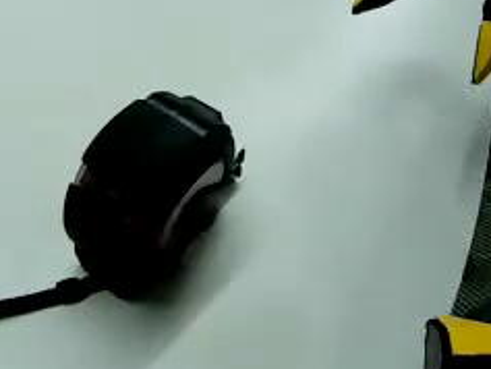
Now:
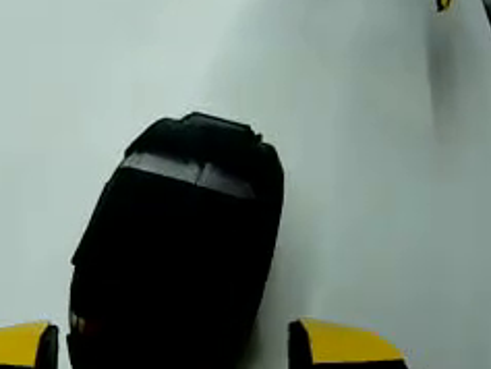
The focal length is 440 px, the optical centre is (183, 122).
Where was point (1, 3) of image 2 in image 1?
[105, 19]
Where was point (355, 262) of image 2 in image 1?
[291, 265]
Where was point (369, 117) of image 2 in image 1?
[349, 177]
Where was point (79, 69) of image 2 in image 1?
[145, 81]
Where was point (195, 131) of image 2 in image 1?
[190, 101]
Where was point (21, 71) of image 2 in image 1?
[104, 69]
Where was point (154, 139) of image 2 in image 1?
[160, 95]
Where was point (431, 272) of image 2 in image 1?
[352, 297]
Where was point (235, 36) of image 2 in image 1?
[268, 94]
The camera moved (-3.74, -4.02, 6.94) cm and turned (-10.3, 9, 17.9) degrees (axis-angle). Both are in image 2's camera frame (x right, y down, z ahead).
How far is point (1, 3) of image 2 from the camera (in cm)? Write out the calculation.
Match in image 1: (105, 19)
Lens distortion: too large to triangulate
Depth ~ 28.9 cm
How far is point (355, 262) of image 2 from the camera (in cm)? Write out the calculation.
Match in image 1: (291, 265)
Lens distortion: too large to triangulate
Depth ~ 17.4 cm
